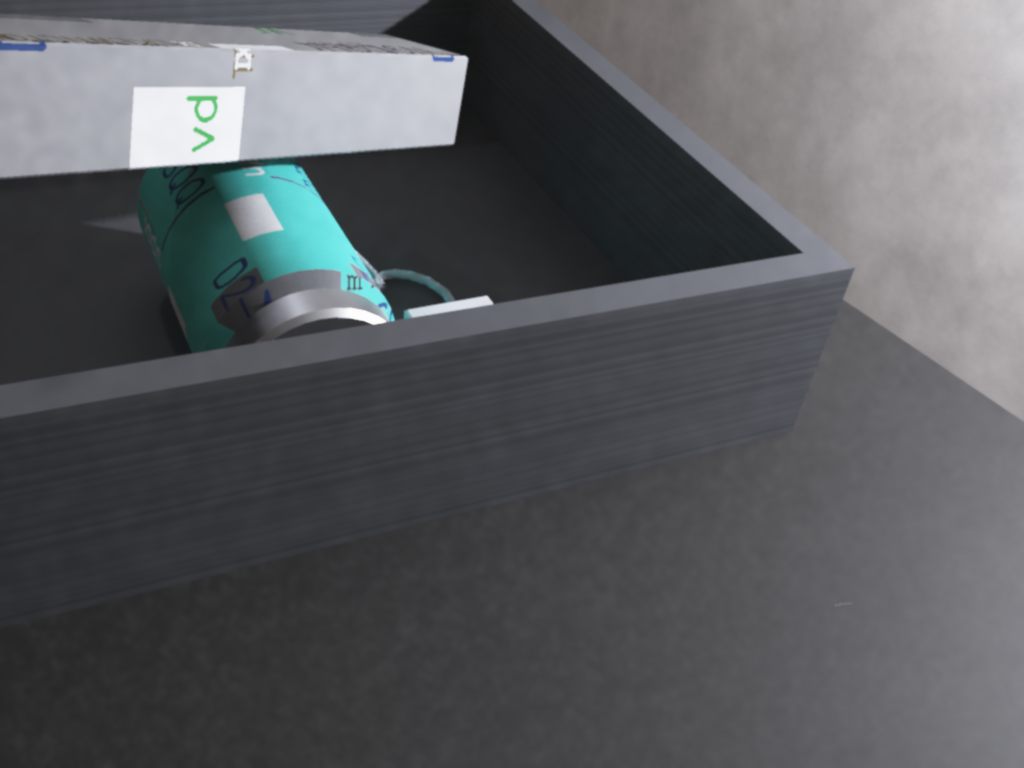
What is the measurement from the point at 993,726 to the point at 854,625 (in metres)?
0.048

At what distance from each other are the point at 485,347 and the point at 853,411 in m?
0.186

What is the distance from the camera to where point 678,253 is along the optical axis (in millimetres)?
450

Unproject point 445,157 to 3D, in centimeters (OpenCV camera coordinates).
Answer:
(-3.3, -11.4, 55.6)

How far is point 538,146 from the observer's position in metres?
0.540

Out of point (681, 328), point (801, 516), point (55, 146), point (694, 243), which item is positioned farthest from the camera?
point (694, 243)

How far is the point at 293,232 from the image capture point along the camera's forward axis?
1.186 feet

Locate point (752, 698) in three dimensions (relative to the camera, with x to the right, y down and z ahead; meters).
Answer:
(0.071, 0.092, 0.325)

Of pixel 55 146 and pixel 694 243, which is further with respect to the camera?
pixel 694 243

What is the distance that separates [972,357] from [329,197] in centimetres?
54.8

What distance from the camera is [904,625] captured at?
13.99 inches

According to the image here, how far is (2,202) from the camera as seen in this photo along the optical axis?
470 mm

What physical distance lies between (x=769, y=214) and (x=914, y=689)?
0.557 feet

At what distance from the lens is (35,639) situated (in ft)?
1.009

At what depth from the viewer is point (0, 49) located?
0.282 metres

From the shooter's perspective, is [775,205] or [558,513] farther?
[775,205]

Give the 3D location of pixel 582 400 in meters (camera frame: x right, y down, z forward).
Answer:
(0.023, 0.005, 0.359)

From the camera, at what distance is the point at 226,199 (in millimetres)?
375

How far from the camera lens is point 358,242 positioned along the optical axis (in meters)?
0.483

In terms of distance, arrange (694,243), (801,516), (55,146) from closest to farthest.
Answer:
1. (55,146)
2. (801,516)
3. (694,243)

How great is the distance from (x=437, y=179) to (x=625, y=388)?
0.212 m

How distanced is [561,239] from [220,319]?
206mm
